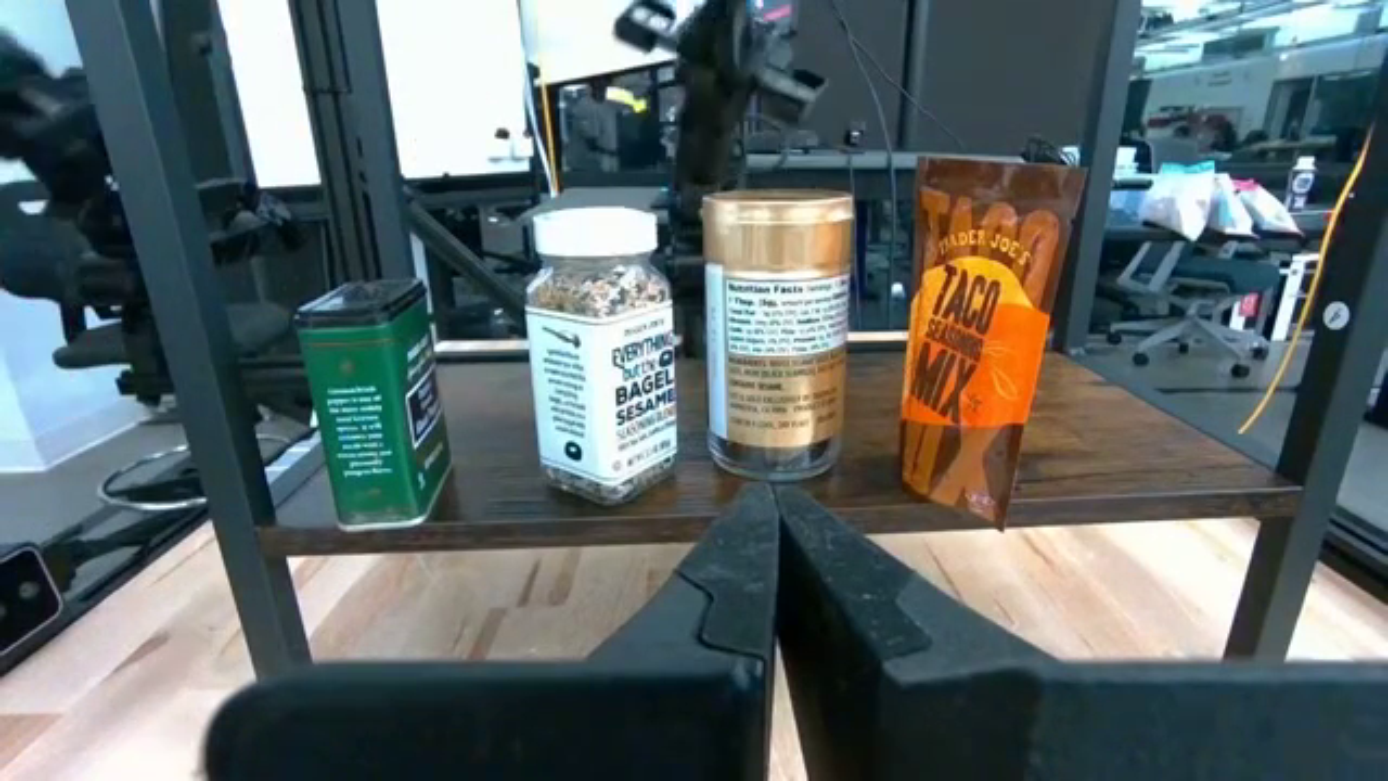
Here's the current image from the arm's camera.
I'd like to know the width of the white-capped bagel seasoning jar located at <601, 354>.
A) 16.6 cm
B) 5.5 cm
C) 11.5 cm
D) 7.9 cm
B)
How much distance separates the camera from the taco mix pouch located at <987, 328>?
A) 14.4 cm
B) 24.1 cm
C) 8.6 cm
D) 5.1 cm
B)
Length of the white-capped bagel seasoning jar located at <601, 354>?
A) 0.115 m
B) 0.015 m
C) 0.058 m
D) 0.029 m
A)
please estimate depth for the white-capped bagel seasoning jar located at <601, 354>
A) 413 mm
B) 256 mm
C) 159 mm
B)
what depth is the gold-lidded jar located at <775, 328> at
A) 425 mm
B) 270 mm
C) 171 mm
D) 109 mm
B)
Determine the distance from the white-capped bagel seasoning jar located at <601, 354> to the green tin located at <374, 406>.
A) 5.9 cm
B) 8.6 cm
B)
